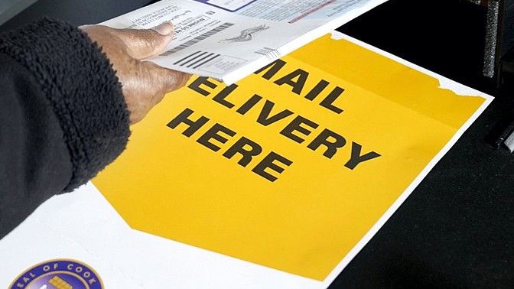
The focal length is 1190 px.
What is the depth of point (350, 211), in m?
1.015
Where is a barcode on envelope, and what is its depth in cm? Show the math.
Location: (197, 39)
Opposite edges: (161, 55), (232, 23)
Size in the image = √((232 − 161)² + (55 − 23)²) = 78 px
Physical size ≈ 7.1 cm
Distance from the camera = focal length × physical size / size in the image = 1190 × 7.1 / 78 = 108.3 cm
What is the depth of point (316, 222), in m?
1.006
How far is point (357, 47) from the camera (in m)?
1.185
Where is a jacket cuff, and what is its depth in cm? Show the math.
Location: (74, 91)
Opposite edges: (36, 22), (112, 160)
Size in the image = √((112 − 36)² + (160 − 22)²) = 158 px
Physical size ≈ 12.7 cm
Distance from the camera = focal length × physical size / size in the image = 1190 × 12.7 / 158 = 95.7 cm
